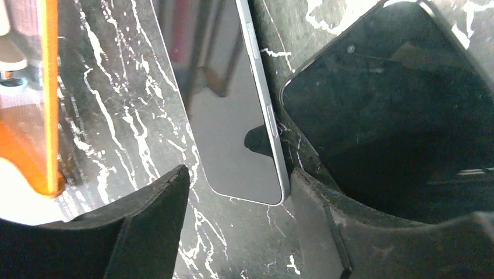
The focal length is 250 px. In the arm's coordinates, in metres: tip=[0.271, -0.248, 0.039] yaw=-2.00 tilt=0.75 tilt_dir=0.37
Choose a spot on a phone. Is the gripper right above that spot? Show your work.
Phone: pixel (208, 33)
Where the gripper would land: (249, 164)
Error right in the image ≈ -0.029 m
Error up in the image ≈ 0.077 m
Image right, in the arm's axes = (cos(yaw), sin(yaw)) = (cos(-2.00), sin(-2.00)) = (-0.416, -0.909)
Image up, in the arm's axes = (-sin(yaw), cos(yaw)) = (0.909, -0.416)
Move = error right × image right + error up × image up = -0.029 × (-0.416, -0.909) + 0.077 × (0.909, -0.416) = (0.082, -0.006) m
New position = tip + move = (0.271, -0.248) + (0.082, -0.006) = (0.353, -0.254) m
Length of the move = √(0.082² + (-0.006)²) = 0.082 m
Lined up (within 0.02 m)? 0.082 ≥ 0.02, so no
